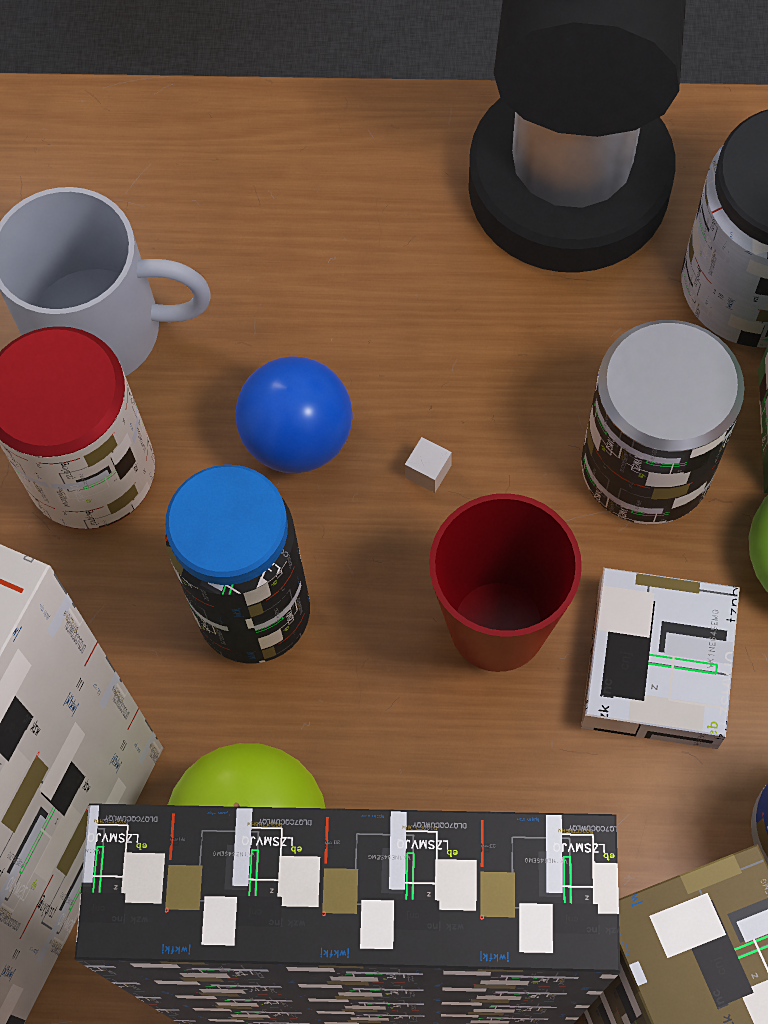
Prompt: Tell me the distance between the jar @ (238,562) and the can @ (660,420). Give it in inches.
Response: 8.9

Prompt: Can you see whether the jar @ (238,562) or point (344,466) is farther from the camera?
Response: point (344,466)

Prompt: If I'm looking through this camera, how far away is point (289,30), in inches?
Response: 81.0

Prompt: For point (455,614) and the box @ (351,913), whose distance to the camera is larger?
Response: point (455,614)

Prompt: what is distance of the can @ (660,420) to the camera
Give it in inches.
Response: 33.0

